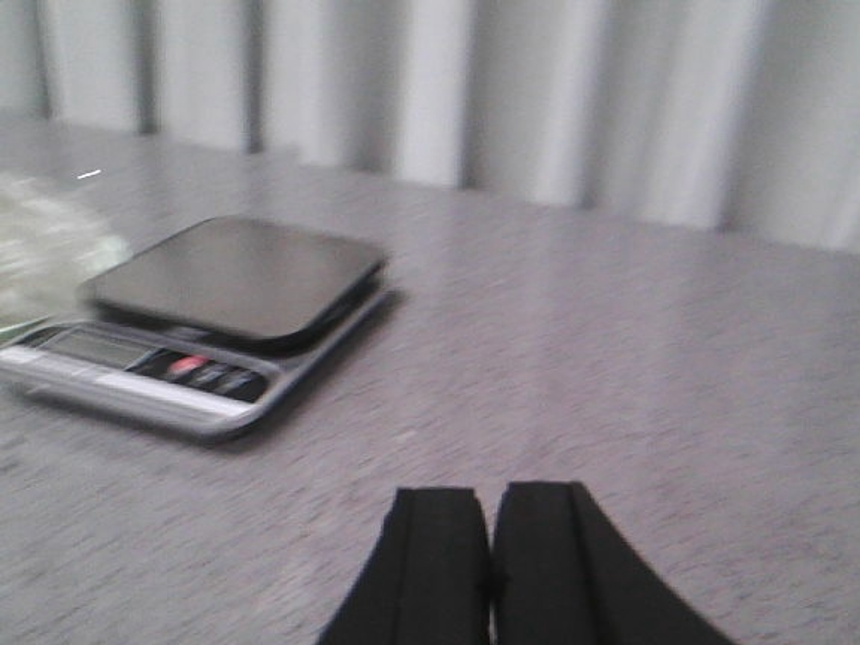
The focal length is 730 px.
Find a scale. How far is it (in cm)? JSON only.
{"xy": [197, 332], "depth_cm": 38.9}
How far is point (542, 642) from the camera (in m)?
0.08
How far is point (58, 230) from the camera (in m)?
0.43
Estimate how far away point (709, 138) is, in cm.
66.4
